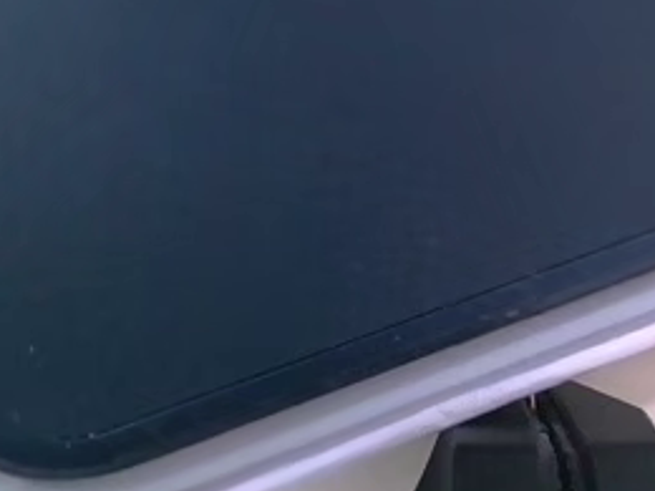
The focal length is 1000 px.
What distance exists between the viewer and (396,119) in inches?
3.35

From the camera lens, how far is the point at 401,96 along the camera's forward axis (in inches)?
3.36

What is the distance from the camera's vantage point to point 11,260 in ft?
0.267

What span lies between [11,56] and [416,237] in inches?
1.38

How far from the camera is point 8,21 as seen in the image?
0.083 metres

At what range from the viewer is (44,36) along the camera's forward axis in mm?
83

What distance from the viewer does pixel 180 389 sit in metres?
0.082

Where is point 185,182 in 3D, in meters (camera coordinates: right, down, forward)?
(-0.011, -0.005, 0.083)

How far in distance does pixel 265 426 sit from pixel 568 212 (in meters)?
0.032

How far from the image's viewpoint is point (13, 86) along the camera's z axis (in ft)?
0.270

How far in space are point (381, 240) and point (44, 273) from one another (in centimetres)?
2.7

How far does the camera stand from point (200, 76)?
8.4 cm

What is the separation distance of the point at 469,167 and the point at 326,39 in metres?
0.016

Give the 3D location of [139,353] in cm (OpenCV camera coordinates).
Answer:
(-1.5, 0.9, 8.2)

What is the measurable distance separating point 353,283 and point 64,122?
26 mm

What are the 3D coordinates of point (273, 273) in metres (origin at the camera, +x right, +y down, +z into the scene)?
(-0.004, 0.002, 0.083)

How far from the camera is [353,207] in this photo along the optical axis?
0.084 metres

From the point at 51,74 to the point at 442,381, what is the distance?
4.0 cm
